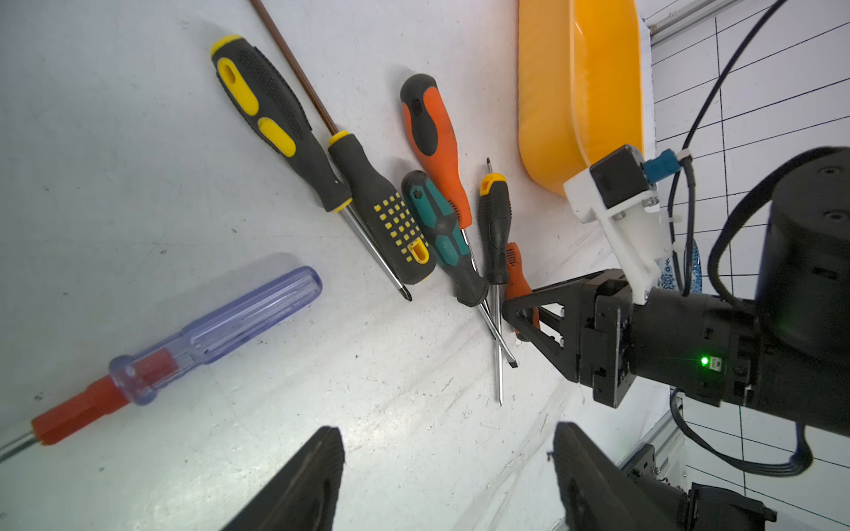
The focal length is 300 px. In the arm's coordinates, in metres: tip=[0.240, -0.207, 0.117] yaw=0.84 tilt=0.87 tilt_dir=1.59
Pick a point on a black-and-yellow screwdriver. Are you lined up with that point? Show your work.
Black-and-yellow screwdriver: at (264, 98)
Where the gripper would land, going straight down: (321, 371)
Gap right in the image ≈ -0.039 m
Gap up in the image ≈ 0.125 m
Image right, in the arm's axes = (cos(yaw), sin(yaw)) = (cos(0.84), sin(0.84)) = (0.667, 0.745)
Image up, in the arm's axes = (-sin(yaw), cos(yaw)) = (-0.745, 0.667)
Move = gap right × image right + gap up × image up = -0.039 × (0.667, 0.745) + 0.125 × (-0.745, 0.667) = (-0.119, 0.054) m
Goal = tip + move = (0.240, -0.207) + (-0.119, 0.054) = (0.121, -0.153) m
Distance to move = √((-0.119)² + 0.054²) = 0.131 m
Lined up (within 0.02 m)? 0.131 ≥ 0.02, so no
